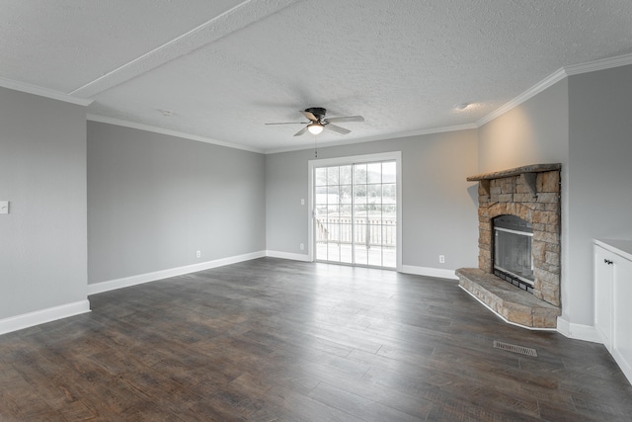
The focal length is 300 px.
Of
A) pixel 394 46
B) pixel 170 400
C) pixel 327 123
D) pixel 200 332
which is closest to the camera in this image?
pixel 170 400

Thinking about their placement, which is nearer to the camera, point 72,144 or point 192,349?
point 192,349

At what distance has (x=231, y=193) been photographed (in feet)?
21.2

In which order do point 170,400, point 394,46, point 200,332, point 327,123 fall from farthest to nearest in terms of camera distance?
point 327,123 > point 200,332 > point 394,46 > point 170,400

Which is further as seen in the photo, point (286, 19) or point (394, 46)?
point (394, 46)

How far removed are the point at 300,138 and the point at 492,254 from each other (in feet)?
12.7

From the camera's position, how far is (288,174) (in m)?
6.95

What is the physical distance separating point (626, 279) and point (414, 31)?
7.95 ft

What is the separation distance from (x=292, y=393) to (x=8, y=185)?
11.9ft

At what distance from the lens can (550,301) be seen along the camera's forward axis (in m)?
3.10

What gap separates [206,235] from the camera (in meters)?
5.95

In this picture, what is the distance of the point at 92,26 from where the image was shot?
216 cm

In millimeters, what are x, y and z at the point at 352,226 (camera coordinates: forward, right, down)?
(6219, 757, 332)

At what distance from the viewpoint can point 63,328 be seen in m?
3.20

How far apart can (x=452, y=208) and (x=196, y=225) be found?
473 centimetres

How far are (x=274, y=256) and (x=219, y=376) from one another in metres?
4.90

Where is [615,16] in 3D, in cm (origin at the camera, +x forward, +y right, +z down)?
(207, 209, -136)

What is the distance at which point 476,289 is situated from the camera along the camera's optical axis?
4008 millimetres

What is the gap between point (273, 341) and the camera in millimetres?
2855

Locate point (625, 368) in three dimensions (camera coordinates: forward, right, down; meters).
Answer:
(2.21, 2.31, 1.17)

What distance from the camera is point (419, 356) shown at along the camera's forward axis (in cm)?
256

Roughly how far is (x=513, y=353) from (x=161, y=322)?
355 centimetres

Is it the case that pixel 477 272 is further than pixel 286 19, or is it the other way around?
pixel 477 272
